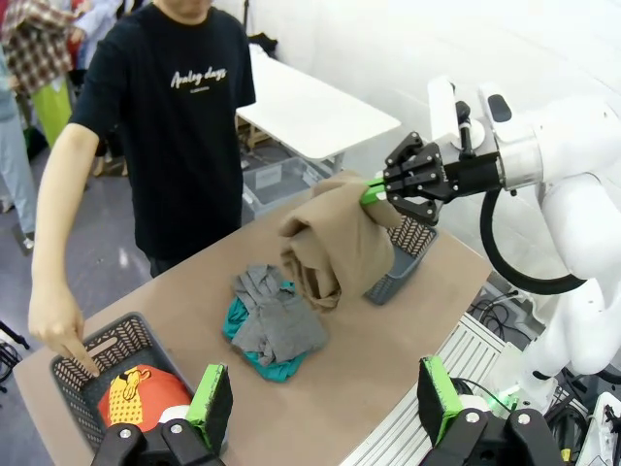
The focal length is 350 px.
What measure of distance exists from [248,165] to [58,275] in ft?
7.416

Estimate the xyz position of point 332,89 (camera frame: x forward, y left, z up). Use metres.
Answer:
(1.674, -0.118, 0.718)

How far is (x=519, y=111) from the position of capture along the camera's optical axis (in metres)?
1.487

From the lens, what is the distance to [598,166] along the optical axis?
299 mm

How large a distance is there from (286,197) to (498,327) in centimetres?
157.3

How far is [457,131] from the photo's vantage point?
0.299m

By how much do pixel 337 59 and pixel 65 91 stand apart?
5.897 ft

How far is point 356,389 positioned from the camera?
67.0cm

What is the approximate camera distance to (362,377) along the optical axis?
27.22 inches

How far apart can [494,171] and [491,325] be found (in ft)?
6.095

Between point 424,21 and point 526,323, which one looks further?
point 526,323

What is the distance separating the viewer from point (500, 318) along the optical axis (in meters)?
1.904

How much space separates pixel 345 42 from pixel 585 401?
227.6cm

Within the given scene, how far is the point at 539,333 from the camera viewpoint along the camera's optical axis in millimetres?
1816

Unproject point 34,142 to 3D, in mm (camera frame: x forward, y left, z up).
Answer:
(2425, 2492, 821)

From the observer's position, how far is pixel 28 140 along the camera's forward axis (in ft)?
7.716

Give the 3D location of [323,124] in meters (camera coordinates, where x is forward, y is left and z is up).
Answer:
(1.408, -0.061, 0.445)

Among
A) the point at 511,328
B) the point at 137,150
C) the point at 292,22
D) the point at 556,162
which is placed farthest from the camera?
the point at 292,22

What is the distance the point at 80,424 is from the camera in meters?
0.430

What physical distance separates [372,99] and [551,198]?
1961 mm

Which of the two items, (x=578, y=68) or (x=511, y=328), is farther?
(x=511, y=328)

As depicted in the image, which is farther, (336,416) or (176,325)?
(176,325)

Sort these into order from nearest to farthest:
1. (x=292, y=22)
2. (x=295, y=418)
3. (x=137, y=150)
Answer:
(x=295, y=418), (x=137, y=150), (x=292, y=22)
